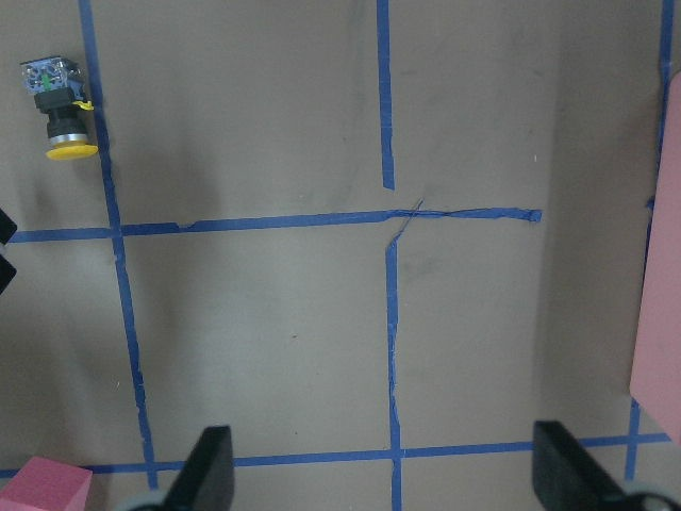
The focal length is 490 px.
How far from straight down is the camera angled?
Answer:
~12°
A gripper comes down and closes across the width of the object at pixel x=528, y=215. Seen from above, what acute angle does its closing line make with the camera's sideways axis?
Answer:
~89°
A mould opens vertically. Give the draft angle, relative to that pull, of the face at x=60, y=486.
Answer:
~0°
